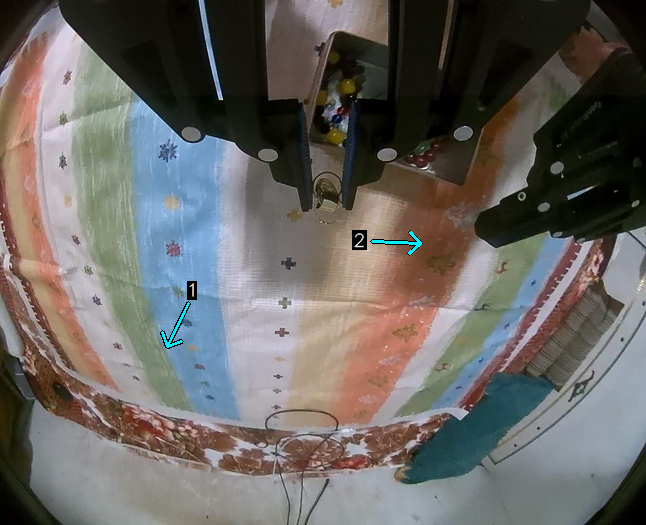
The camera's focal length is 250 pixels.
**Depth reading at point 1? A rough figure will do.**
~13 in

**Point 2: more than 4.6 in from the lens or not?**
yep

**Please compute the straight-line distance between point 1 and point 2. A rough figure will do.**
~16 in

